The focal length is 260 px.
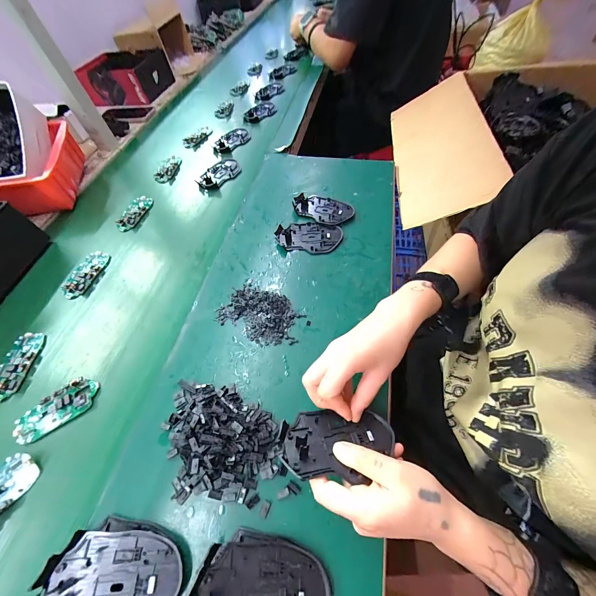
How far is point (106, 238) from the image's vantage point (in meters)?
0.546

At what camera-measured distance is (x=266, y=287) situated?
423 millimetres

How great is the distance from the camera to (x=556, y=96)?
25.85 inches

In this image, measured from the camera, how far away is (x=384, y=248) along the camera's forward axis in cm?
46.0

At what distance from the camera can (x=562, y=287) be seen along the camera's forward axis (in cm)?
20.4

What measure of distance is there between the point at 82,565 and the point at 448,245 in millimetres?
545

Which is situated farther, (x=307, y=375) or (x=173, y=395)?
(x=173, y=395)

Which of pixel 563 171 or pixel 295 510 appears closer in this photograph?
pixel 563 171

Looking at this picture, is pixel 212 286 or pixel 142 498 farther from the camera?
pixel 212 286

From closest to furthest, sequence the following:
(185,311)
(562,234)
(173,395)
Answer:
(562,234)
(173,395)
(185,311)

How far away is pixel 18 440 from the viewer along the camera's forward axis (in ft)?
1.059

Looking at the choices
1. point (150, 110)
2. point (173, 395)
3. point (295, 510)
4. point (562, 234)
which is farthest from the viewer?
point (150, 110)

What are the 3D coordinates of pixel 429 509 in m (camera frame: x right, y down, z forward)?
(0.109, 0.175, 0.218)

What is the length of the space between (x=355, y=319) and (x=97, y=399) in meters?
0.370

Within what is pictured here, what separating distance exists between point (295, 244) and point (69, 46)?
4.935 ft

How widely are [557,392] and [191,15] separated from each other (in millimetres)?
1778

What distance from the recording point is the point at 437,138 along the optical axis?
2.578ft

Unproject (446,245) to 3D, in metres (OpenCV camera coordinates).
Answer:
(0.220, -0.078, 0.390)

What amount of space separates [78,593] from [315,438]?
0.795ft

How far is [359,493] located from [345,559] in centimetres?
7.7

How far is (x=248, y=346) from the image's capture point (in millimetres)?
371

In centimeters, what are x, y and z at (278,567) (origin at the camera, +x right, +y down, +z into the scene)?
(-1.8, 24.4, 23.8)

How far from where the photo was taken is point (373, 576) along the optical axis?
0.784 ft
